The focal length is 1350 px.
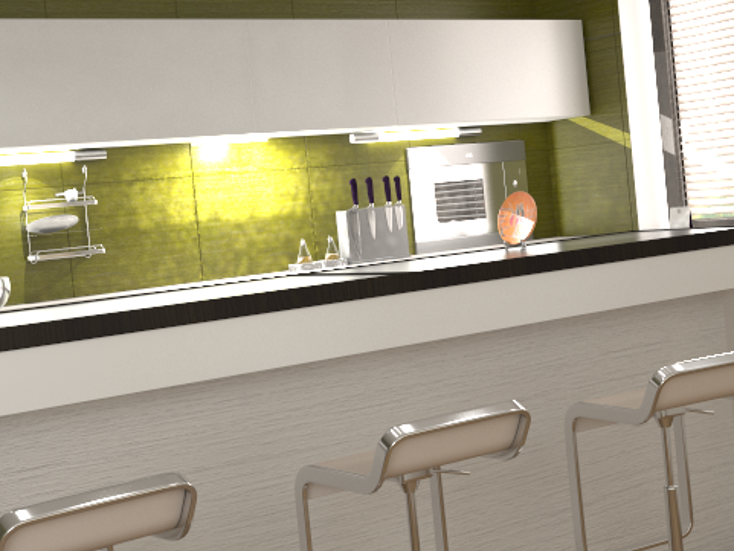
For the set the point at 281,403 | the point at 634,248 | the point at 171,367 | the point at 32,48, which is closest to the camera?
the point at 171,367

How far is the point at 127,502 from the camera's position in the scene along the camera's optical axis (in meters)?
2.60

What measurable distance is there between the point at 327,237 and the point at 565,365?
167 centimetres

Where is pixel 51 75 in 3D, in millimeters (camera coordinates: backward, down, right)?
(-4696, -686, -1077)

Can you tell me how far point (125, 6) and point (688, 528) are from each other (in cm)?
287

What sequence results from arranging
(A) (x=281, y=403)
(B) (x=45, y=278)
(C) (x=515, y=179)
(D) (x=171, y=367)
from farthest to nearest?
(C) (x=515, y=179), (B) (x=45, y=278), (A) (x=281, y=403), (D) (x=171, y=367)

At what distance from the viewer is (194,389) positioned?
3.58 meters

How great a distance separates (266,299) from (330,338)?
216mm

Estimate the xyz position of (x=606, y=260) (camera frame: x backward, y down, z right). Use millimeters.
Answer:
(-4087, -46, 730)

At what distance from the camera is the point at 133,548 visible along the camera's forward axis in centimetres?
349

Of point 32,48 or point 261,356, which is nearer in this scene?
point 261,356

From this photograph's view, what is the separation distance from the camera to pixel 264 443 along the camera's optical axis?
145 inches

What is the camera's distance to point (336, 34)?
5.31 meters

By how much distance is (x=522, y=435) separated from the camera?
312cm

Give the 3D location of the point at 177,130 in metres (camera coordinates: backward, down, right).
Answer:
(-4.95, -0.53, -0.68)

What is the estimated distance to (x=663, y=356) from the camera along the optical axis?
450 centimetres

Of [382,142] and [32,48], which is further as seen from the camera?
[382,142]

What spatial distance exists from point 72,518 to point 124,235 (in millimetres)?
2751

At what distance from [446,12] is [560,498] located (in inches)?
102

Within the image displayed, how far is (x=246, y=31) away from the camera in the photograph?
16.7 ft

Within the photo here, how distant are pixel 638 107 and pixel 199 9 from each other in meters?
1.96

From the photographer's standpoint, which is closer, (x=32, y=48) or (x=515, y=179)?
(x=32, y=48)

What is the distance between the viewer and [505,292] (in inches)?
153
